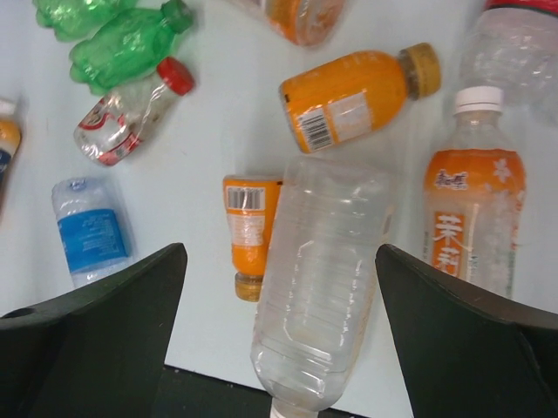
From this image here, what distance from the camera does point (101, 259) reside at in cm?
39.0

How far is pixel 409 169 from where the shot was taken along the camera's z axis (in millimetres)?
289

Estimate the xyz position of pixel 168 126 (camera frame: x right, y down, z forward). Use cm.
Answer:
(-13.5, -10.0, 40.2)

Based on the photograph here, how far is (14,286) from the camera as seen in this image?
21.84 inches

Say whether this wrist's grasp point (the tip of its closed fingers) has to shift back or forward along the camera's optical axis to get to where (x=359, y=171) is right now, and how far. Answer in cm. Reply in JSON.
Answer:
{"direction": "forward", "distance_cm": 9.4}

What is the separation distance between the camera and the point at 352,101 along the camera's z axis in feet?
0.81

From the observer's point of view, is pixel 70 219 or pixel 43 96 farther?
pixel 43 96

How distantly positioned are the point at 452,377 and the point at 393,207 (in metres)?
0.22

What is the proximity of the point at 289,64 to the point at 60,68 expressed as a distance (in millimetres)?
368

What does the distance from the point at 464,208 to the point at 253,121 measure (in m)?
0.22

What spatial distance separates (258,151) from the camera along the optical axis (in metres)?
0.35

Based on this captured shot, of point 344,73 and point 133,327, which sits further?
point 344,73

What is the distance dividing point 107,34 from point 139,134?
11.5cm

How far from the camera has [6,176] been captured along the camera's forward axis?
55.4 centimetres

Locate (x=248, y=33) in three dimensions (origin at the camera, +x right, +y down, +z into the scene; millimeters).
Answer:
(-35, -185, 353)

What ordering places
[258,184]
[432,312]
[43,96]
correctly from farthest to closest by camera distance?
[43,96]
[258,184]
[432,312]

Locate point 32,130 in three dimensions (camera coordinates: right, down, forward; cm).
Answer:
(-38.7, -12.6, 52.2)

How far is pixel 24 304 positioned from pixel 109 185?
0.913 ft

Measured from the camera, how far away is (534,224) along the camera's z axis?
0.25 metres

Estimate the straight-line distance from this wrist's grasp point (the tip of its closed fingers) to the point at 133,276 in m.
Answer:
0.07

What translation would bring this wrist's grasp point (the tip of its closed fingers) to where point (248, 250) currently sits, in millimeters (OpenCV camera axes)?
(-29, 18, 150)

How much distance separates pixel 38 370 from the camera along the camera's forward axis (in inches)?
2.41

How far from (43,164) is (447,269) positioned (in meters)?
0.56

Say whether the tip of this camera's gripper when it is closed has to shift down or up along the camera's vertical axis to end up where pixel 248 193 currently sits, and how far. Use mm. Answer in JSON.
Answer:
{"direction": "up", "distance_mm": 32}

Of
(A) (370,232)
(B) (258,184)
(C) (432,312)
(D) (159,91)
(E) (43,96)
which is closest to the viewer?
(C) (432,312)

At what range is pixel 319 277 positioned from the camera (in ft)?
0.81
